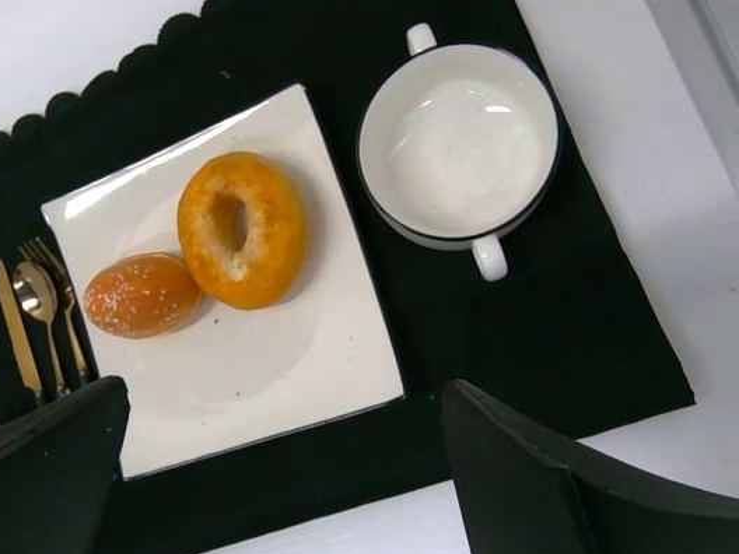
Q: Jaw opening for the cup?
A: approximately 107 millimeters
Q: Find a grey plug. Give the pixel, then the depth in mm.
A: I can't see the grey plug here.
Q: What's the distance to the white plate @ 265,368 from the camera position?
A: approximately 368 millimeters
